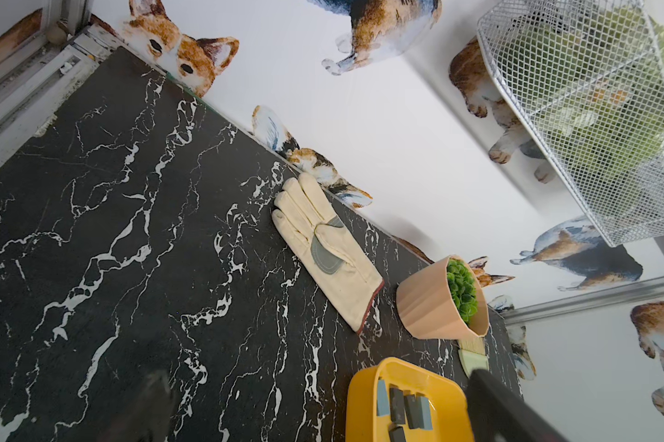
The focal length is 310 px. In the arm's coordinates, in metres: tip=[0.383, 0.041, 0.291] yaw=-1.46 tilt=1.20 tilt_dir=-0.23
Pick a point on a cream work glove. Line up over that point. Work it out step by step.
Cream work glove: at (317, 236)
Spot straight below the gripper: (113, 420)
Offset right in the image ≈ 0.212 m
Offset up in the image ≈ 0.245 m
Image right, in the arm's axes = (cos(yaw), sin(yaw)) = (cos(-1.46), sin(-1.46)) = (0.111, -0.994)
Image up, in the arm's axes = (-sin(yaw), cos(yaw)) = (0.994, 0.111)
Move = offset right × image right + offset up × image up = 0.212 × (0.111, -0.994) + 0.245 × (0.994, 0.111) = (0.267, -0.184) m
Target = tip + move = (0.383, 0.041) + (0.267, -0.184) = (0.650, -0.143) m
Distance to move = √(0.267² + (-0.184)²) = 0.324 m
Lined up already (within 0.02 m)? 0.324 ≥ 0.02, so no
